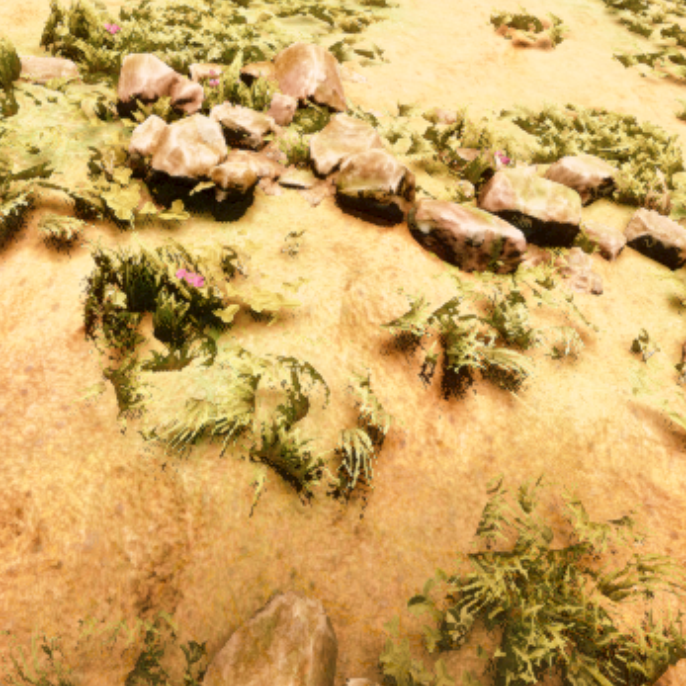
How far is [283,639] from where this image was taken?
2318 mm

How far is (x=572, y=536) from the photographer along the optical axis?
2737 millimetres

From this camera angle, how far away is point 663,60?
5405mm

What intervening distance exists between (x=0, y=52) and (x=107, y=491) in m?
2.51

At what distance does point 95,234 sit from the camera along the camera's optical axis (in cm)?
306

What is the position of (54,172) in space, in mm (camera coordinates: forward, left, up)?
(3189, 1449, 876)

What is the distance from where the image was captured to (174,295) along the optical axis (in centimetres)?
285

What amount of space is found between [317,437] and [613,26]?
18.8 feet

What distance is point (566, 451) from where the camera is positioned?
2.91 m

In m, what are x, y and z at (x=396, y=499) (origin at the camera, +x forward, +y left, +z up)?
(2.70, -0.23, -0.62)

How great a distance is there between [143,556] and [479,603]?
1285 millimetres

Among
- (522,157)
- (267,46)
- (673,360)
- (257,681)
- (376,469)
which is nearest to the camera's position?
(257,681)

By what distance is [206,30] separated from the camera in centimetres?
432

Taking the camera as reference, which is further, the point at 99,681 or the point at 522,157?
the point at 522,157

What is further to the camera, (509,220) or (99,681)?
(509,220)

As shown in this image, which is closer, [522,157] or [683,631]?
[683,631]

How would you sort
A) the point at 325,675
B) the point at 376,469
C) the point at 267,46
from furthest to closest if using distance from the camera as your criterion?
the point at 267,46
the point at 376,469
the point at 325,675

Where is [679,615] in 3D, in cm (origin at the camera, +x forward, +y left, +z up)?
(247, -127, -100)

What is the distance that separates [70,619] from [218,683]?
1.78ft

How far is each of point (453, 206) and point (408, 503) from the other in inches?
61.7

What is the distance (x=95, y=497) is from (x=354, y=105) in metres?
2.93

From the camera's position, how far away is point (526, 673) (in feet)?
7.68

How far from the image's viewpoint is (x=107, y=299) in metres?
2.83
